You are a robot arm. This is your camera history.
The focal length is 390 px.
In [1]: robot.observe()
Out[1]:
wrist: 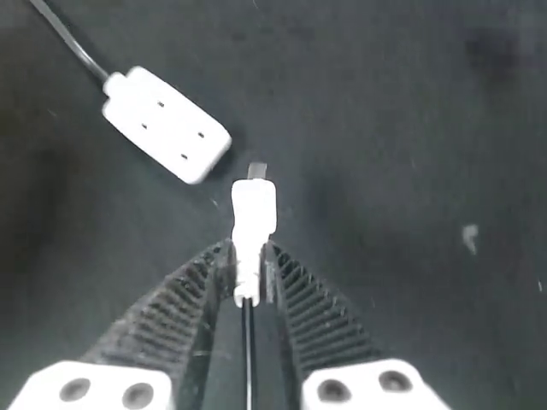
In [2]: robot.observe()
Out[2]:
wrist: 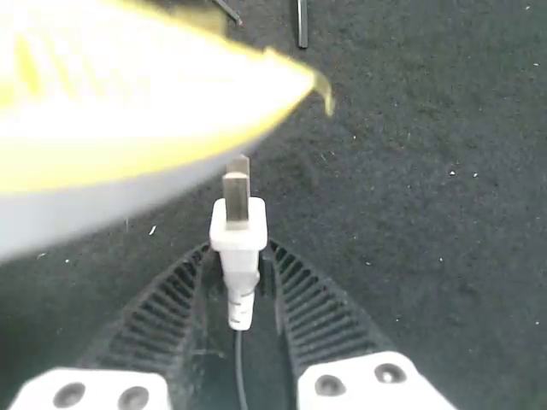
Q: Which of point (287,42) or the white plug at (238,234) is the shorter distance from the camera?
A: the white plug at (238,234)
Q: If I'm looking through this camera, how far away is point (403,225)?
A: 0.188 metres
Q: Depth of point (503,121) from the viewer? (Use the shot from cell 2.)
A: 0.207 metres
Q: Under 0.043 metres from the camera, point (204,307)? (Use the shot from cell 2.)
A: nope
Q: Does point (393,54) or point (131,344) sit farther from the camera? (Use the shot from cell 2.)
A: point (393,54)
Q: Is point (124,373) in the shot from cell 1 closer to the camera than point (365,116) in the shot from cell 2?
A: yep
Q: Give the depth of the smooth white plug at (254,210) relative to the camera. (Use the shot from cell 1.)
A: 0.121 metres
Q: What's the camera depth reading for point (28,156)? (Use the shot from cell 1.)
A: 0.180 metres
